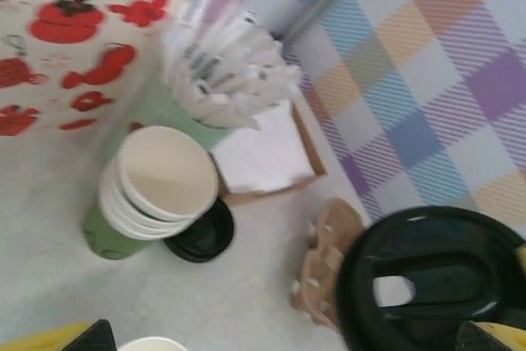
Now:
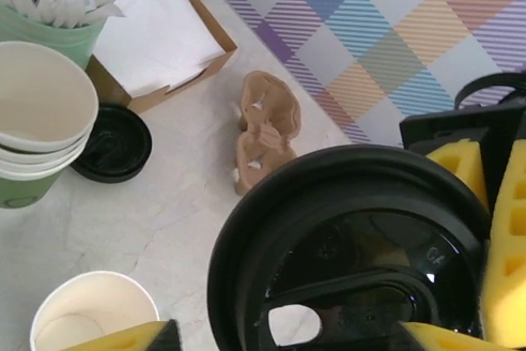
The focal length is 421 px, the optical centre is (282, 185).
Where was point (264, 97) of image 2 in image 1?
[338, 223]
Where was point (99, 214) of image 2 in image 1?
[169, 286]
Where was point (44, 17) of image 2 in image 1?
[198, 115]
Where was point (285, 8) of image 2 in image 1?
[374, 150]
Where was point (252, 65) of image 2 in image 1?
[333, 192]
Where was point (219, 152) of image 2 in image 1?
[285, 261]
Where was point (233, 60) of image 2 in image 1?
[318, 183]
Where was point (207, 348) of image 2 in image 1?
out of view
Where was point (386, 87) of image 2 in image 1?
hidden
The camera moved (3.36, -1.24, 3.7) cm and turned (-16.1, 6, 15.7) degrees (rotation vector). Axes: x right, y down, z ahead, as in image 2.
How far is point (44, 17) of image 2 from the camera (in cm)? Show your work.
Same point in image 1: (198, 115)
Lens distortion: small
Without the rotation = (198, 115) rotated by (16.1, -6, -15.7) degrees = (107, 17)
Parallax in x = 107 - 44 = 63 px
Pixels from centre = 107 - 282 = -175 px
Depth = (focal length × move right - pixels from centre × move ahead) / parallax = (421 × 3.36 - (-175) × 3.7) / 63 = (1414.56 - (-647.5)) / 63 = 2062.06 / 63 = 32.7 cm
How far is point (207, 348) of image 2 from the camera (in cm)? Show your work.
Same point in image 1: out of view, so can't triangulate
Estimated depth ≈ 45.7 cm
